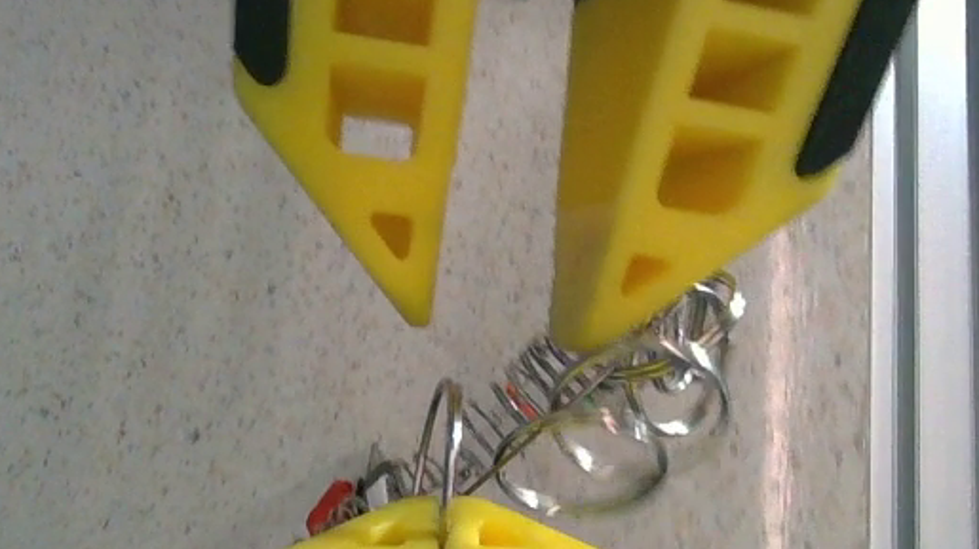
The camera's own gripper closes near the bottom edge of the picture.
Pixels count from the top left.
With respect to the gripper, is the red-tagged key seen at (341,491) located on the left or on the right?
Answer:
The red-tagged key seen at (341,491) lies to the gripper's left.
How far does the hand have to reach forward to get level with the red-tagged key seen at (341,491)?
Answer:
The gripper's remaining advance to be level with the red-tagged key seen at (341,491) is 0.168 meters.
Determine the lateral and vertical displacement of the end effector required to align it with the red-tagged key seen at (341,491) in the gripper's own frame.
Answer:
Aligning the claw with the red-tagged key seen at (341,491) in gripper coordinates takes 0.043 meters to the left and 0.154 meters down.
